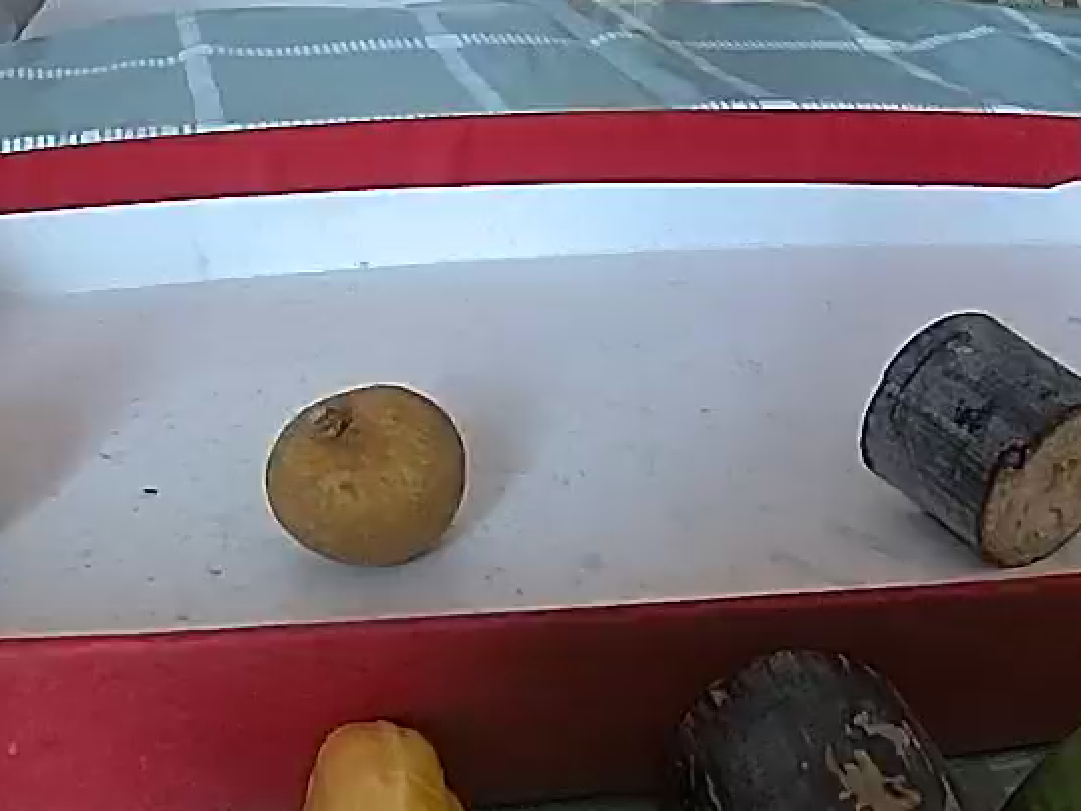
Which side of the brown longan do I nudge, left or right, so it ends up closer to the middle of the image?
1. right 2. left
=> 2.
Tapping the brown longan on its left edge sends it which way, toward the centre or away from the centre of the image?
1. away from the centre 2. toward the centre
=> 2.
